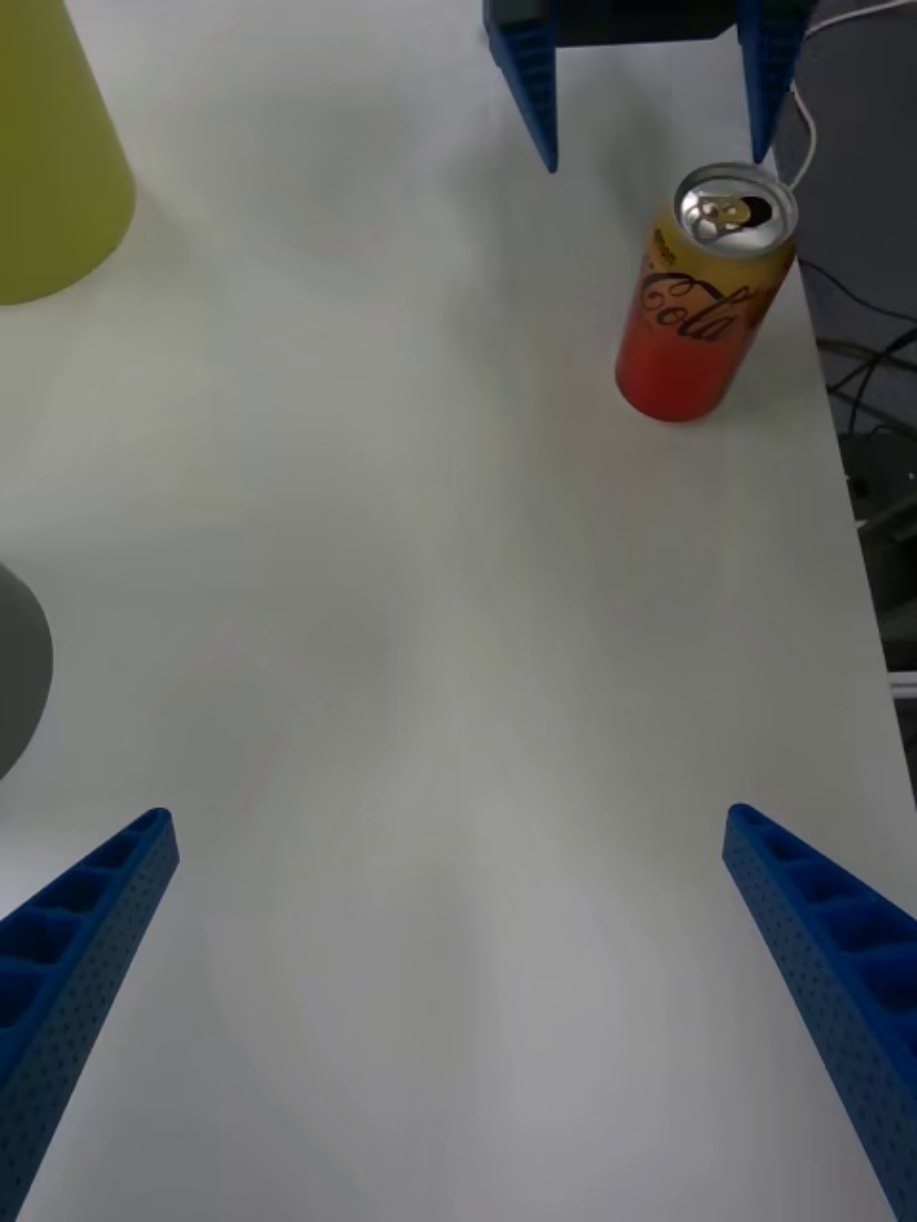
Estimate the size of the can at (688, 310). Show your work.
Real size ≈ 12.5 cm
Opposite edges: (640, 408), (760, 168)
Apparent size = √((760 - 640)² + (408 - 168)²) = 268 px
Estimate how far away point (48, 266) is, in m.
0.449
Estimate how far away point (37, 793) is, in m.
0.368
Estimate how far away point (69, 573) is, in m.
0.404
